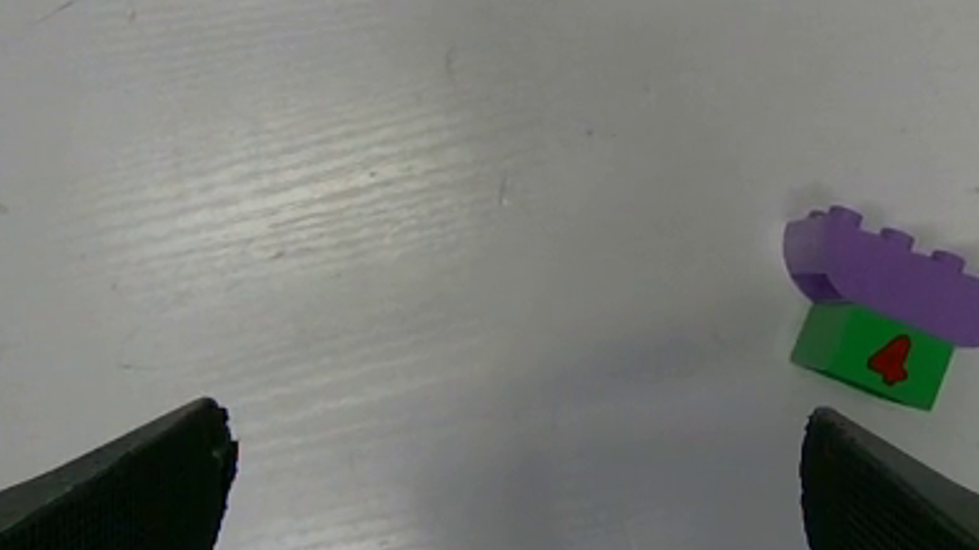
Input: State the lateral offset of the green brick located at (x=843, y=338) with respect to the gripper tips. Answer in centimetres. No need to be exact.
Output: About 8 cm right, I think.
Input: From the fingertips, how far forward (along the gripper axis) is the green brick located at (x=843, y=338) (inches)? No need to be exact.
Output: Roughly 3 in ahead of the tips.
